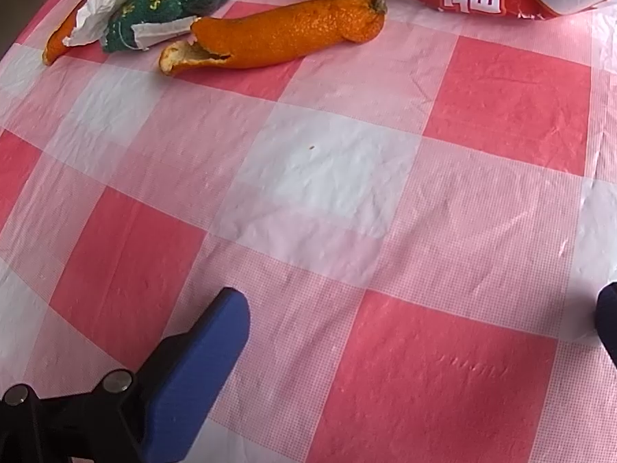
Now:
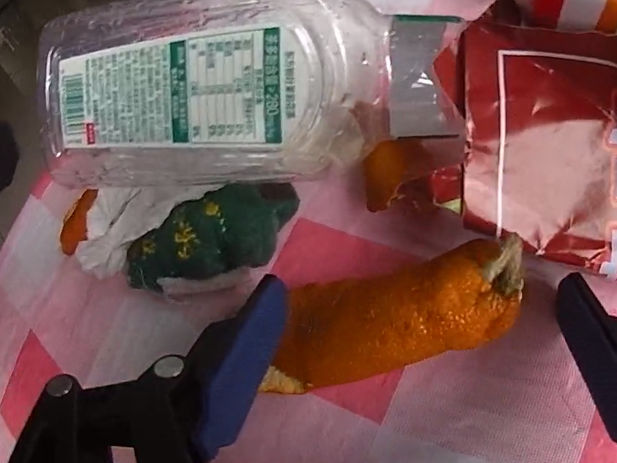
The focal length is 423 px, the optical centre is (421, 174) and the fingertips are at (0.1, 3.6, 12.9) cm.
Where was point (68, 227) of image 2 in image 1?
[55, 36]
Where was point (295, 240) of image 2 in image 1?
[232, 11]
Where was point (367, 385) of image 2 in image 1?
[272, 75]
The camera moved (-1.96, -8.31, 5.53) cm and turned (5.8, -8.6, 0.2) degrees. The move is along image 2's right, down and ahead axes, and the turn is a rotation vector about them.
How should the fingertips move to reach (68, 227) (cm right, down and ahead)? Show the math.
In image 1: (55, 36)
Lens distortion: too large to triangulate
Depth by eye ≈ 14.3 cm
Right of the camera ≈ -16.4 cm
Down from the camera ≈ 2.5 cm
Offset = (right, down, depth) - fingertips = (-16.4, 2.5, 14.3) - (0.1, 3.6, 12.9) = (-16.5, -1.1, 1.4) cm
If I closed now, would that point be between the fingertips? no
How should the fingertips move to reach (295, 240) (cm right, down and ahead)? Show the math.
In image 1: (232, 11)
Lens distortion: too large to triangulate
Depth by eye ≈ 14.3 cm
Right of the camera ≈ -4.4 cm
Down from the camera ≈ 2.3 cm
Offset = (right, down, depth) - fingertips = (-4.4, 2.3, 14.3) - (0.1, 3.6, 12.9) = (-4.5, -1.3, 1.4) cm
If I closed now, would that point be between the fingertips? no
